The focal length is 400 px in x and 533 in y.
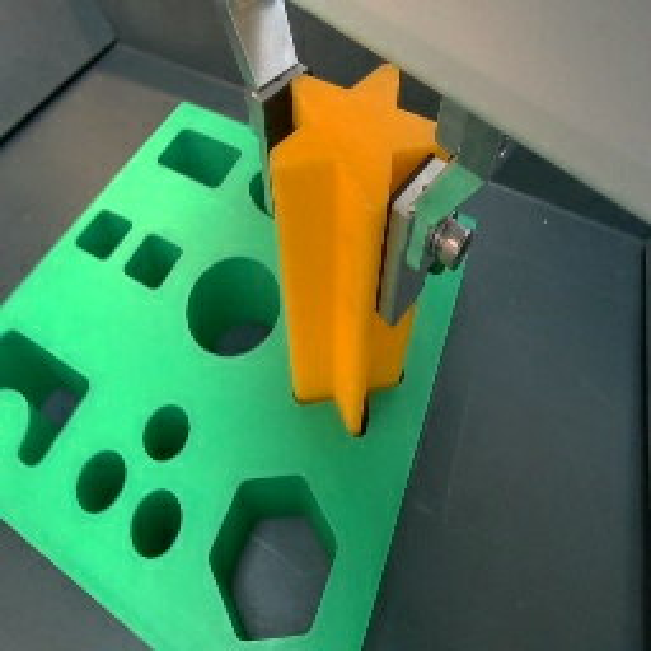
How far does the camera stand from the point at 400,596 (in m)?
0.20

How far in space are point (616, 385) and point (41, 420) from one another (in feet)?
1.13

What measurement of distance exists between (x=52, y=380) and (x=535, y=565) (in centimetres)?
29.4

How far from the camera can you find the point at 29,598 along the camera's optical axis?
200 mm

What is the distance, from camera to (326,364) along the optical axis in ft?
0.57

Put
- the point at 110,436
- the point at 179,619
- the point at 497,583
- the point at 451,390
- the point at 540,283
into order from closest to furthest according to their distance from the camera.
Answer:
the point at 179,619 < the point at 110,436 < the point at 497,583 < the point at 451,390 < the point at 540,283

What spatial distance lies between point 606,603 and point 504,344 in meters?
0.12

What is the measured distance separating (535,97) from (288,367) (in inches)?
6.08

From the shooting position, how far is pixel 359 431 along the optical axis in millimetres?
189

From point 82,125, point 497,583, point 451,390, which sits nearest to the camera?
point 497,583

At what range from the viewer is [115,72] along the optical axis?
413mm

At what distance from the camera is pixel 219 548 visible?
0.576ft

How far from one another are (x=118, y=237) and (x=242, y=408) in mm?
141

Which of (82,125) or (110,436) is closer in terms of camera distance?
(110,436)

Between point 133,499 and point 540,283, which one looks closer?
point 133,499

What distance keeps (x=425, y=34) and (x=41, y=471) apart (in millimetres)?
201

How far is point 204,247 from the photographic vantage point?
0.24 metres

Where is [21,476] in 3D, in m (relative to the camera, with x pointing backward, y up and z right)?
(-0.177, -0.051, -0.134)

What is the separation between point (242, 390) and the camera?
19.8cm

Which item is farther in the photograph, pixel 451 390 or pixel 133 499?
pixel 451 390

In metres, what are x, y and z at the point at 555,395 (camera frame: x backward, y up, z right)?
(-0.255, -0.034, 0.154)

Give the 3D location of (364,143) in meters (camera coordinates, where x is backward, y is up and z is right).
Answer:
(-0.121, 0.042, 0.014)

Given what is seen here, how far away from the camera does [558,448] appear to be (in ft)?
0.79
